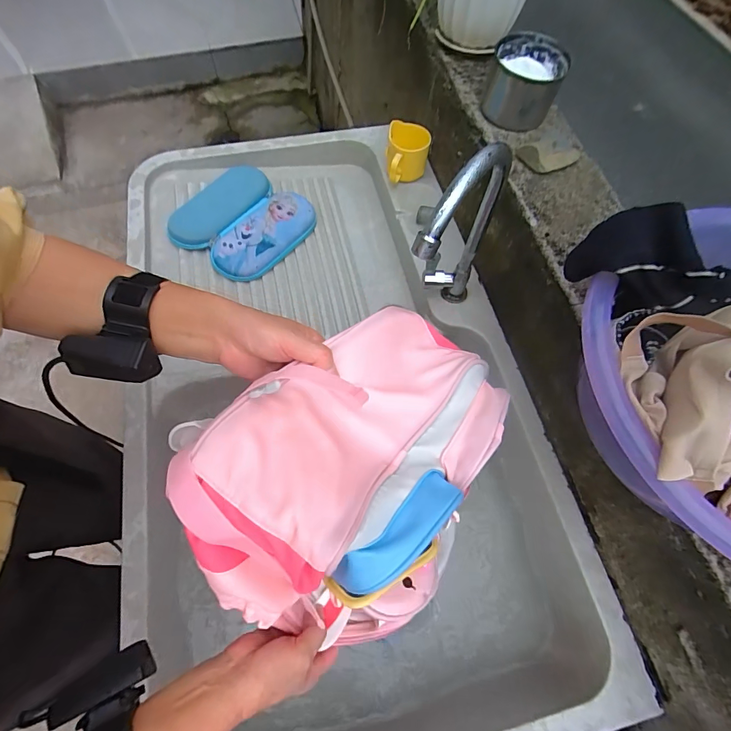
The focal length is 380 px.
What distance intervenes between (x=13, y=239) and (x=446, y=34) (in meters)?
0.734

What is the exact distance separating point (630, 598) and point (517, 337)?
0.355m

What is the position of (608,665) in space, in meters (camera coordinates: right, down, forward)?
(0.274, 0.338, 0.432)

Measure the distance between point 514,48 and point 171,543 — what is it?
858 millimetres

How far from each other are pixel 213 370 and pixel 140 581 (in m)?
0.276

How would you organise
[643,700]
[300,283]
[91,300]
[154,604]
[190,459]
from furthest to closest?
[300,283], [154,604], [643,700], [91,300], [190,459]

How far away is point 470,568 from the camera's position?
22.12 inches

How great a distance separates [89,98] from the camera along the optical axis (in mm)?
1706

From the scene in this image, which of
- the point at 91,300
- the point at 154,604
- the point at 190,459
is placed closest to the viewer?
the point at 190,459

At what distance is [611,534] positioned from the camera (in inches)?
17.95

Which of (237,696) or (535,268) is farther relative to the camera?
(535,268)

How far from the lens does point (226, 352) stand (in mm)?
341

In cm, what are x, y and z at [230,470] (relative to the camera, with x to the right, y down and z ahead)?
(-9.4, 7.3, 26.7)

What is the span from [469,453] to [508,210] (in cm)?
36.7

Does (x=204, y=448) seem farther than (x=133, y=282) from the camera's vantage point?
No

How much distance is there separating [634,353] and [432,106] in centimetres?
61.8

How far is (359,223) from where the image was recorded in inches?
29.55

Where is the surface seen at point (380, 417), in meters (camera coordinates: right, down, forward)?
(0.014, 0.047, 0.353)

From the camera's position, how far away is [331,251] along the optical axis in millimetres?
731

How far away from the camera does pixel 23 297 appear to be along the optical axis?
0.968ft

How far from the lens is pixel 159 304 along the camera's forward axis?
33.2 centimetres

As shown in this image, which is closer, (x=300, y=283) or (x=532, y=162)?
(x=532, y=162)

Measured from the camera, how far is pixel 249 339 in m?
0.333
